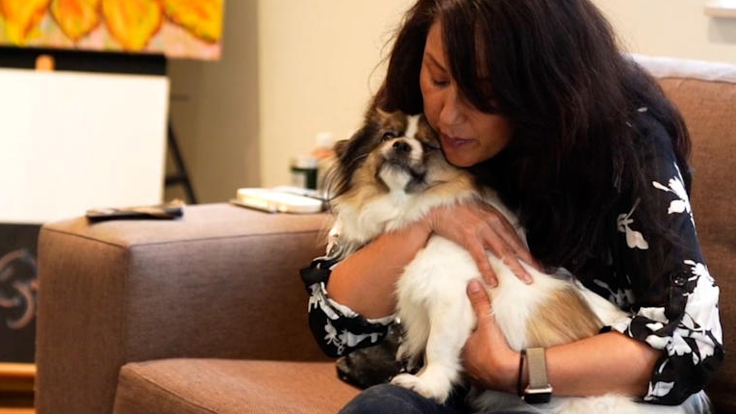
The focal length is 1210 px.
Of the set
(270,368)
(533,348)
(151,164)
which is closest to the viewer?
(533,348)

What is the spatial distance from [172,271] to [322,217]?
383 millimetres

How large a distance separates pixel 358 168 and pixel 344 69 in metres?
1.58

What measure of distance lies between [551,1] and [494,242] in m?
0.34

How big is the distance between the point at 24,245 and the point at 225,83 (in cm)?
84

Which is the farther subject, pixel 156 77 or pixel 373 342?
pixel 156 77

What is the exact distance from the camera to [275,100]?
3.56 m

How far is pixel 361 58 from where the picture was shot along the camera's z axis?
329 cm

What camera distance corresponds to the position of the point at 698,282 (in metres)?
1.57

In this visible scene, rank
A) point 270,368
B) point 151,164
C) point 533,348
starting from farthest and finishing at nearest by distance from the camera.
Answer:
point 151,164 > point 270,368 > point 533,348

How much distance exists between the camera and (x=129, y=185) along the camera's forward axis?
325cm

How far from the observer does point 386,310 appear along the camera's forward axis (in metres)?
1.81

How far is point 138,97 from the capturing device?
10.7ft

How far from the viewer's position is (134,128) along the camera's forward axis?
10.7ft

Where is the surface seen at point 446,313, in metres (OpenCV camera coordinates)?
(0.11, 0.15, 1.66)

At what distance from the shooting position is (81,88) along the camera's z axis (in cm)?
325

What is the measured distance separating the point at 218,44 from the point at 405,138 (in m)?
1.71

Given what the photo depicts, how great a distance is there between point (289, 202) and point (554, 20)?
100cm

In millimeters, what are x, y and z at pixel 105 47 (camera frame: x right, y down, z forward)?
(-710, -431, 3288)

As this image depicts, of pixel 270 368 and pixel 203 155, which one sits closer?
pixel 270 368

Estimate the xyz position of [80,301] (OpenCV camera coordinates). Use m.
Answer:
(-0.52, 0.17, 2.20)

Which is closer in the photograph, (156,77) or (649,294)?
(649,294)

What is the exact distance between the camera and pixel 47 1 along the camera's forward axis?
129 inches
